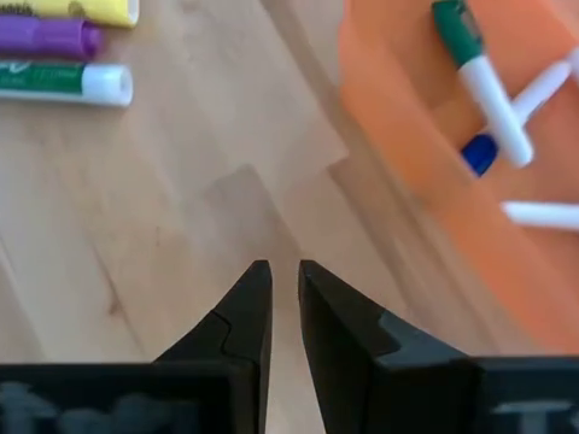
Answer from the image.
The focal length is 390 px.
Prompt: From the camera, how far is pixel (261, 206) in meters?
Response: 0.191

Prompt: At what distance from the camera does pixel (386, 217) appear in meters?
Response: 0.193

Prompt: Not the pixel distance, the real one: how far is pixel (346, 189) from pixel (261, 206) in meters?
Response: 0.042

Prompt: distance from camera to pixel (449, 63) in meters?
Response: 0.199

Prompt: What distance separates pixel (282, 154) from the camera in meters?
Response: 0.193

